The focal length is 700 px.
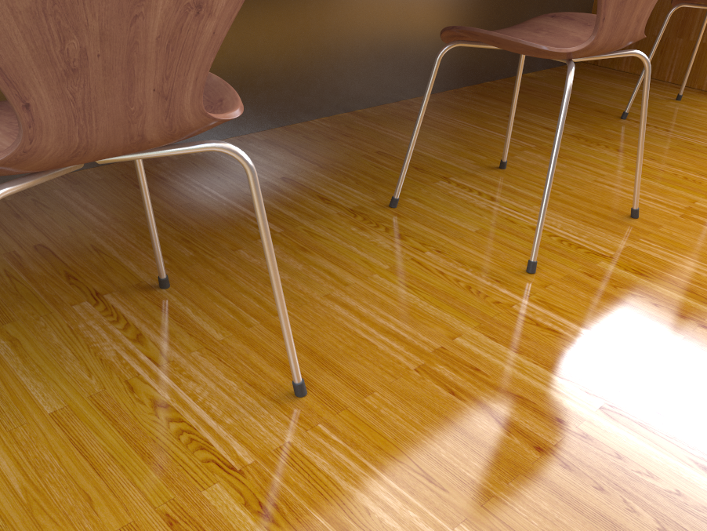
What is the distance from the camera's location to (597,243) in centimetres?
144

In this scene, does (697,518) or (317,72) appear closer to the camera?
(697,518)

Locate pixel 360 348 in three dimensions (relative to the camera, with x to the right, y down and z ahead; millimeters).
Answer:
(11, 127, 1062)

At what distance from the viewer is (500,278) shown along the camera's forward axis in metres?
1.28

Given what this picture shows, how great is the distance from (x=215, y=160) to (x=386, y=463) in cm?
106

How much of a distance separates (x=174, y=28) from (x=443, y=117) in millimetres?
1586

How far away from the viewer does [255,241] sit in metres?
1.34

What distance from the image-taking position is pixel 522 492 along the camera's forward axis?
32.7 inches

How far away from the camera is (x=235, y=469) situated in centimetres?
83

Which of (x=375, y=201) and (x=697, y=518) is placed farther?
(x=375, y=201)

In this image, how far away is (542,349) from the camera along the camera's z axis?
1.09 meters

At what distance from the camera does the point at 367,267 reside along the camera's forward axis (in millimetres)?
1287

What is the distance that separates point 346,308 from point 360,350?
0.12 metres

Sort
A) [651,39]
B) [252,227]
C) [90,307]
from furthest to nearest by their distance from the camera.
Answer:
[651,39] > [252,227] > [90,307]

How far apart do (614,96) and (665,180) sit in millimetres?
833

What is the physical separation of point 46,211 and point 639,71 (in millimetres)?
2356

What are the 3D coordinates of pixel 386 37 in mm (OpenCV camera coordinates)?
(101, -694, 2114)

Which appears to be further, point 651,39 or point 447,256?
point 651,39

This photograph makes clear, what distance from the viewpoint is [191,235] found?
1351 millimetres

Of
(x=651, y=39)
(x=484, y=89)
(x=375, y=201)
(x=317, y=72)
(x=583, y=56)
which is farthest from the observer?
(x=651, y=39)

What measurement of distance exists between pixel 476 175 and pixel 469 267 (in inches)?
19.0

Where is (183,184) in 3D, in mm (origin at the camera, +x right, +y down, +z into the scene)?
(-383, -182, 1565)

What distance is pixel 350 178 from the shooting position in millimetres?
1661
